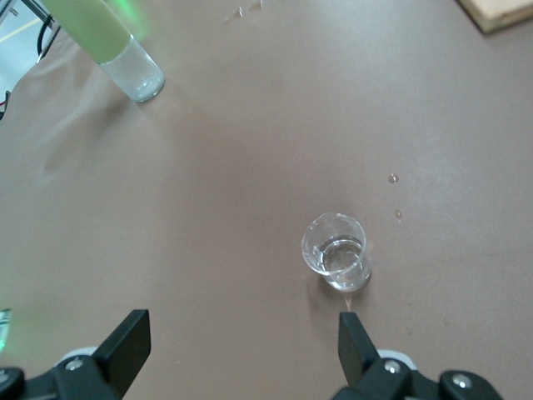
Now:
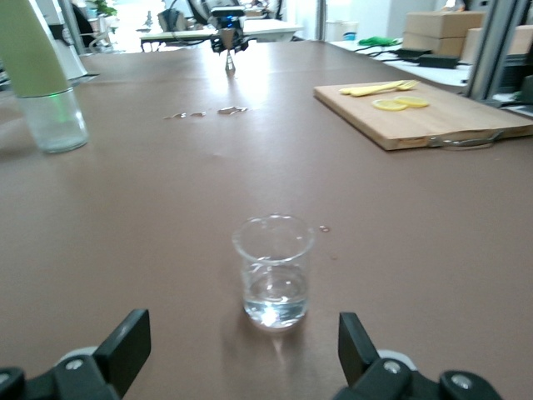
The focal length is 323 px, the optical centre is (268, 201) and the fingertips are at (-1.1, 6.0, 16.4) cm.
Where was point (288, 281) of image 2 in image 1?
[349, 253]
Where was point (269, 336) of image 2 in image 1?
[342, 295]
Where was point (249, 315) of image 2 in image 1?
[325, 279]
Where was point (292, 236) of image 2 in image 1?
[344, 225]
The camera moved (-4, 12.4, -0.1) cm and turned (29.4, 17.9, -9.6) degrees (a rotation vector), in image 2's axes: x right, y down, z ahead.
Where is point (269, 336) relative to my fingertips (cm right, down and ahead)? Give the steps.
In image 1: (342, 295)
Lens distortion: small
Without the rotation = (342, 295) rotated by (-29.4, -17.9, 9.6) degrees = (206, 534)
Parallax in y = 534 − 336 = 198 px
Pixels from centre = 534 − 201 = 333 px
Depth = (focal length × move down − pixels from centre × move ahead) ÷ parallax = (323 × 12.4 − 333 × (-0.1)) ÷ 198 = (4005.2 − (-33.3)) ÷ 198 = 4038.5 ÷ 198 = 20.4 cm
Right of the camera = (x − centre x) × depth ÷ focal length = (269 − 268) × 20.4 ÷ 323 = 0.1 cm
Down from the camera = (y − centre y) × depth ÷ focal length = (336 − 201) × 20.4 ÷ 323 = 8.5 cm
From the fingertips = (right, down, depth) − fingertips = (0.1, 8.5, 20.4) − (-1.1, 6.0, 16.4) = (1.2, 2.5, 4.0) cm
Between the fingers? no
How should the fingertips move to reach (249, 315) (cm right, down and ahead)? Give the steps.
In image 1: (325, 279)
Lens distortion: small
Without the rotation = (325, 279) rotated by (-29.4, -17.9, 9.6) degrees = (187, 505)
Parallax in y = 505 − 315 = 190 px
Pixels from centre = 505 − 201 = 304 px
Depth = (focal length × move down − pixels from centre × move ahead) ÷ parallax = (323 × 12.4 − 304 × (-0.1)) ÷ 190 = (4005.2 − (-30.4)) ÷ 190 = 4035.6 ÷ 190 = 21.2 cm
Right of the camera = (x − centre x) × depth ÷ focal length = (249 − 268) × 21.2 ÷ 323 = -1.2 cm
Down from the camera = (y − centre y) × depth ÷ focal length = (315 − 201) × 21.2 ÷ 323 = 7.5 cm
From the fingertips = (right, down, depth) − fingertips = (-1.2, 7.5, 21.2) − (-1.1, 6.0, 16.4) = (-0.1, 1.5, 4.8) cm
Between the fingers? no
